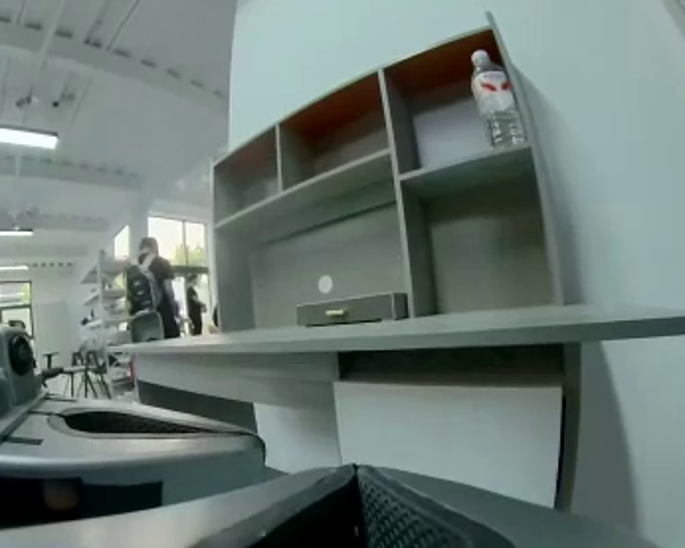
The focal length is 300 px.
Question: Quick one: depth of pixel 464,408? I need it in inches. Return JSON.
Answer: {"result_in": 8.1}

Question: I want to know how far pixel 149,475 is from the camera. I need it in inches. Return JSON.
Answer: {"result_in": 2.9}

Question: Pixel 149,475 is how far from pixel 373,412? I need it in inches. Return JSON.
Answer: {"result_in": 8.3}

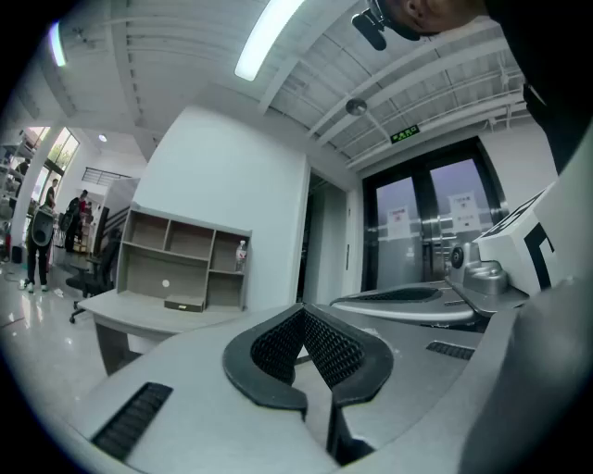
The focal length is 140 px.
Question: Quick one: depth of pixel 414,231? I need it in inches. Return JSON.
Answer: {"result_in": 58.1}

Question: I want to know how far pixel 212,168 is from the camera. I need it in inches. Return JSON.
Answer: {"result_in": 37.9}

Question: Pixel 281,138 is how far from pixel 212,168? I need it in inches. Return JSON.
Answer: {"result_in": 32.4}

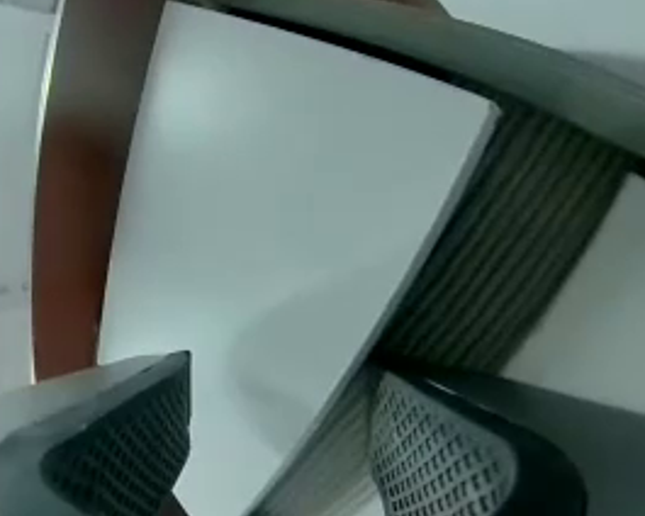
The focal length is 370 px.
Question: Quick one: depth of pixel 186,13? I need it in inches. Return JSON.
Answer: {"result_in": 4.0}

Question: I want to know how far pixel 64,295 is from the camera. I need it in inches. Return JSON.
Answer: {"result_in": 7.3}

Question: Pixel 378,268 is how far from pixel 327,91? I need it in inches. Return JSON.
Answer: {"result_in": 1.7}

